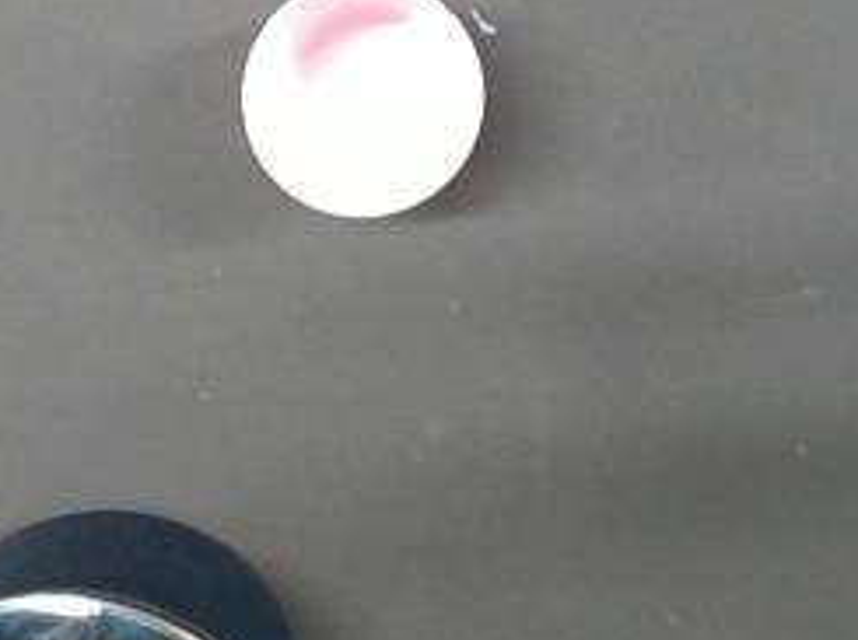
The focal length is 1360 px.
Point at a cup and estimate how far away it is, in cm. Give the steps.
Position in the image: (369, 99)
Edge pixels: (243, 97), (485, 97)
Size in the image = 485 - 243 = 242 px
True size ~ 7.7 cm
Depth = focal length * true size / size in the image = 1360 * 7.7 / 242 = 43.3 cm
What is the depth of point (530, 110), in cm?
50.3
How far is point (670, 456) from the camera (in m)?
0.54
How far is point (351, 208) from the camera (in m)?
0.43
